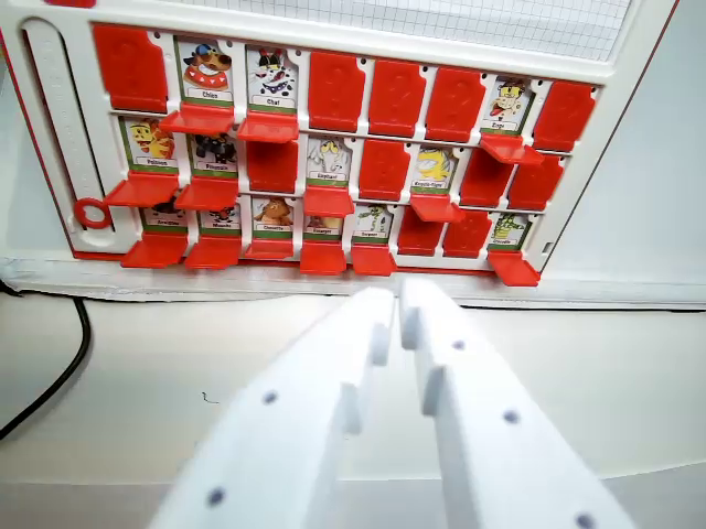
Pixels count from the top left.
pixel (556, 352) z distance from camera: 29.6 cm.
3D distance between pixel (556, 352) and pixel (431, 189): 16.8 cm.
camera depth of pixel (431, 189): 24.0 cm.
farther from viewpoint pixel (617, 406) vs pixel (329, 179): Pixel (617, 406).
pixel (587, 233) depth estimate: 29.1 cm.
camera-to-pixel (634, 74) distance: 20.0 cm.
